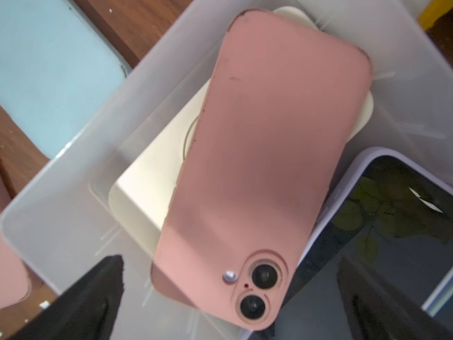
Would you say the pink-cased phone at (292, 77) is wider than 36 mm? Yes
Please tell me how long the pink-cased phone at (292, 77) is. 150 mm
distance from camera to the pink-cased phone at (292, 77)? 119 mm
